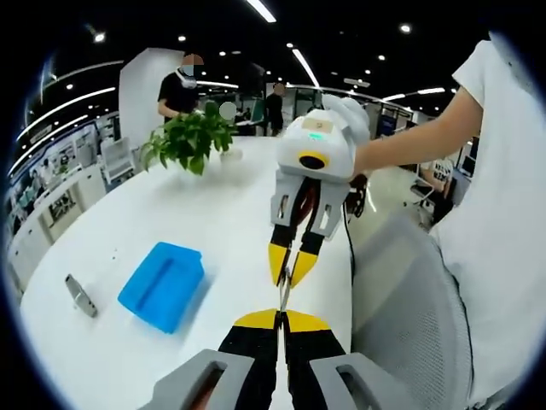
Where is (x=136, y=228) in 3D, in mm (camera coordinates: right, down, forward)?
(-463, 19, 427)

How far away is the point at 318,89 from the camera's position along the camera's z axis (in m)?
4.327

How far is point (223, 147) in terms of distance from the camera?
2.053 ft

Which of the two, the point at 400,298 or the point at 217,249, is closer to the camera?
the point at 400,298

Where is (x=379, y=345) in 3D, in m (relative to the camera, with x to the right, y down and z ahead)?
(0.159, 0.203, 0.215)

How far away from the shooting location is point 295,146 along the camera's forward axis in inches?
5.37

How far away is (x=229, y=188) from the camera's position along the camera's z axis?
2.146 feet

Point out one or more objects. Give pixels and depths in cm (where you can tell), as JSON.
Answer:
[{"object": "tweezers", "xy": [283, 295]}, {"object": "blue container", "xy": [163, 284], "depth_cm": 29.5}, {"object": "potted plant", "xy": [189, 141], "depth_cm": 48.3}]

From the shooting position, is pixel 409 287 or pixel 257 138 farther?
pixel 257 138

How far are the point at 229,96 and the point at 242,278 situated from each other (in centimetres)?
547.3

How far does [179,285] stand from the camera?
302mm

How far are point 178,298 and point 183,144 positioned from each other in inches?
20.00

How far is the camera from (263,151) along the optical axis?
1108mm

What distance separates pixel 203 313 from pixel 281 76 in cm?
586.4

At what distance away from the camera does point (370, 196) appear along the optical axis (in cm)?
243.1

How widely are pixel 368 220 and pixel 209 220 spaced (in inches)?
72.78

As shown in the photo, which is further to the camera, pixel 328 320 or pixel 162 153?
pixel 162 153

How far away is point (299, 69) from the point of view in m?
3.604
